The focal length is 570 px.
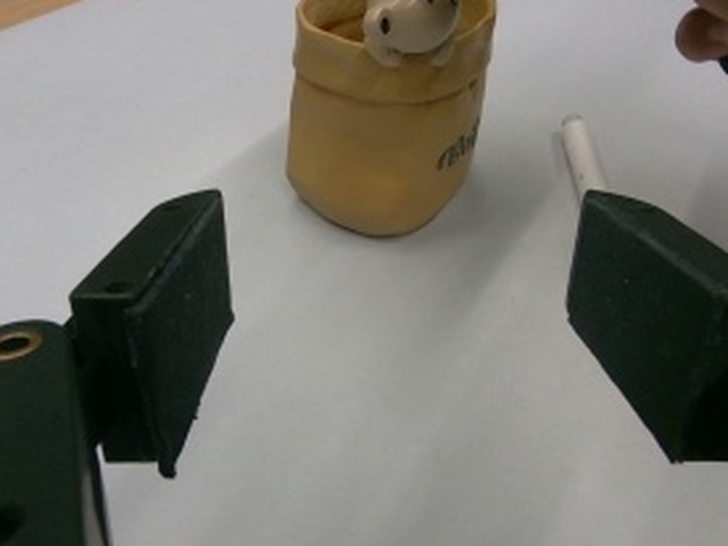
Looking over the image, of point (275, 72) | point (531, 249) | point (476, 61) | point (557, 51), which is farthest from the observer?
point (557, 51)

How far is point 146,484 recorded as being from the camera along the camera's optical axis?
0.537ft

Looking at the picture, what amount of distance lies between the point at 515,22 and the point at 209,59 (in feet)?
0.642

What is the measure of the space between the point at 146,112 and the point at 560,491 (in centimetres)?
25.6

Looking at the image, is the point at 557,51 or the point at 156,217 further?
the point at 557,51

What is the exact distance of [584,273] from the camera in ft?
0.354

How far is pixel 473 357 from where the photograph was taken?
19.5 centimetres

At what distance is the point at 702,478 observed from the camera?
0.553 ft

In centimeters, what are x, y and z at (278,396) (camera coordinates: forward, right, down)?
(18.4, -2.7, 4.0)

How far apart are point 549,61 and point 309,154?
7.58 inches

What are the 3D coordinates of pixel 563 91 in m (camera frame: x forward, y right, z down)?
(0.312, 0.109, -0.100)

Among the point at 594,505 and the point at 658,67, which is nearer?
the point at 594,505

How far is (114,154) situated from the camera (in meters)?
0.267

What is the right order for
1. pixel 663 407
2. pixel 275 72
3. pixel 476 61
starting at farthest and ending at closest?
pixel 275 72 > pixel 476 61 > pixel 663 407

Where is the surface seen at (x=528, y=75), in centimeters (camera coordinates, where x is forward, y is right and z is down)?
(32.3, 9.4, -11.3)

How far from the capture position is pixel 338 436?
0.176 m

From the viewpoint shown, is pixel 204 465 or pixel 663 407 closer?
pixel 663 407

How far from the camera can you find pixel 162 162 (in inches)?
10.37

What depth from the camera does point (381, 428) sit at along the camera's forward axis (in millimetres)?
177

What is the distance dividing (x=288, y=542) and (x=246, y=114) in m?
0.208

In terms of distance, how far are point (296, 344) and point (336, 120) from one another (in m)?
0.080

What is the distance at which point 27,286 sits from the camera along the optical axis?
0.695ft

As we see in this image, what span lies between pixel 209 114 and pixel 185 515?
0.200 meters
